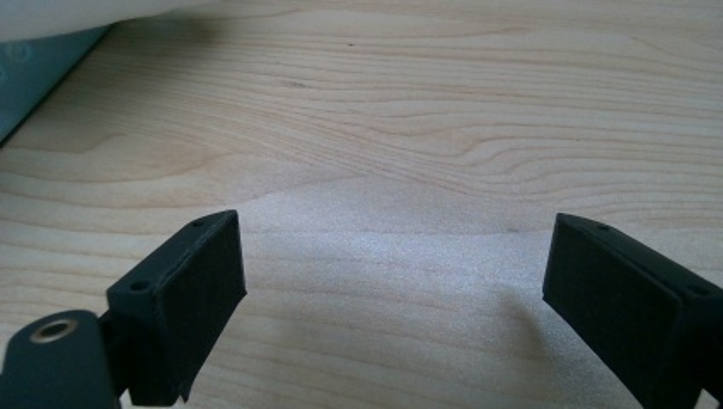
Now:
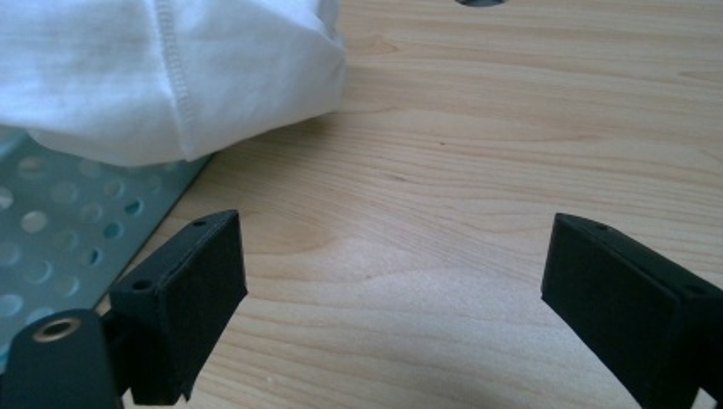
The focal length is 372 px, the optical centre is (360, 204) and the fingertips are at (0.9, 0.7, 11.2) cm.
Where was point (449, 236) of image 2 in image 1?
[353, 142]
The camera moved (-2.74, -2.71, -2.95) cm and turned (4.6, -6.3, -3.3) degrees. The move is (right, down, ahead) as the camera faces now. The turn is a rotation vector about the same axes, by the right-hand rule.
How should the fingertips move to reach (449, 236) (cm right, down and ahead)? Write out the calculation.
In image 1: (353, 142)
Lens distortion: small
With the camera's turn undone = (353, 142) rotated by (-4.6, 6.3, 3.3) degrees = (397, 173)
Parallax in y = 173 - 236 = -63 px
Pixels from centre = 173 - 204 = -31 px
Depth = (focal length × move down - pixels from centre × move ahead) / parallax = (372 × (-2.71) - (-31) × (-2.95)) / (-63) = (-1008.12 - 91.45) / (-63) = -1099.57 / (-63) = 17.5 cm
Right of the camera = (x - centre x) × depth / focal length = (449 - 360) × 17.5 / 372 = 4.2 cm
Down from the camera = (y - centre y) × depth / focal length = (236 - 204) × 17.5 / 372 = 1.5 cm
From the fingertips = (right, down, depth) - fingertips = (4.2, 1.5, 17.5) - (0.9, 0.7, 11.2) = (3.3, 0.8, 6.3) cm
Would the fingertips close on that exact spot? no
